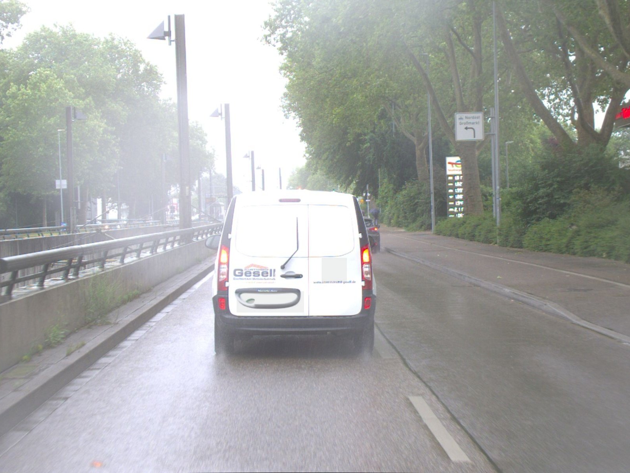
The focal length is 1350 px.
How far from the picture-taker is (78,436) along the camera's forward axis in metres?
9.52

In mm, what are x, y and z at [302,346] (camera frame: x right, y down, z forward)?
(-127, 1102, 13646)

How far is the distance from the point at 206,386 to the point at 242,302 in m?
1.57

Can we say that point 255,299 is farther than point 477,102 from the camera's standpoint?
No

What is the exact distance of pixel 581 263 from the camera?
33555 millimetres

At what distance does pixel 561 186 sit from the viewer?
150ft

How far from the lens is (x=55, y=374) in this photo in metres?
12.2

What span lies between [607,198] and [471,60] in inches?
1441

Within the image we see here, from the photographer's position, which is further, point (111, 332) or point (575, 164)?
point (575, 164)

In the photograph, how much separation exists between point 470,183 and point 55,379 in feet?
213

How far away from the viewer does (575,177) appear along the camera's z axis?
4584 centimetres

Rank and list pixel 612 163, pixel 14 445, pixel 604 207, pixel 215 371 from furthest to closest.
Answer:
pixel 612 163 > pixel 604 207 > pixel 215 371 > pixel 14 445

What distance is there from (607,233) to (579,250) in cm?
320

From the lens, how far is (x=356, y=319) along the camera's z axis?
538 inches

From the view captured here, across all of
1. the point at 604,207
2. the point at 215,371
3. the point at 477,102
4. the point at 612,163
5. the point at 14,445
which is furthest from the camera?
the point at 477,102

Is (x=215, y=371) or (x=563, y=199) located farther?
(x=563, y=199)

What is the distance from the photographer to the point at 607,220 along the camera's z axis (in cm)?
3655

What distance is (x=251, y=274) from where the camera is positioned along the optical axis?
1364 cm

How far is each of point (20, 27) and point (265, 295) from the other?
5656 centimetres

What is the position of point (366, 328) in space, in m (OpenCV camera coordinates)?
(0.51, 0.92, 13.53)

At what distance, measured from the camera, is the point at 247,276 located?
1365 cm

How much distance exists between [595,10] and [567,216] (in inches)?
275

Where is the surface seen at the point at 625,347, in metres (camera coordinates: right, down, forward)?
(3.65, 1.29, 15.91)
